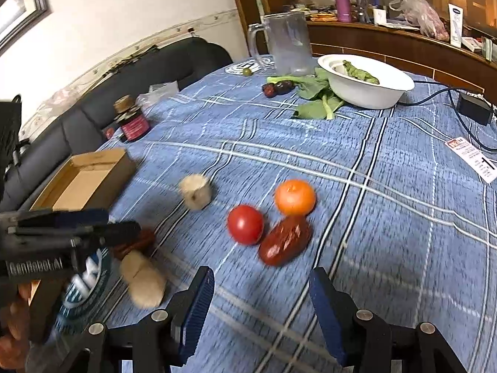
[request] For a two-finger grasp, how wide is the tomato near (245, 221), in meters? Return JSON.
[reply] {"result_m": 0.030}
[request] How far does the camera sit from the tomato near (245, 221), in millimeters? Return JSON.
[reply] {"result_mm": 174}
